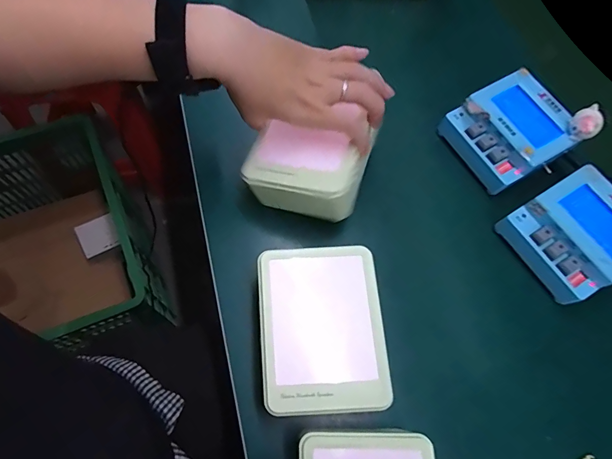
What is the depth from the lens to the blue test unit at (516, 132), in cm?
40.6
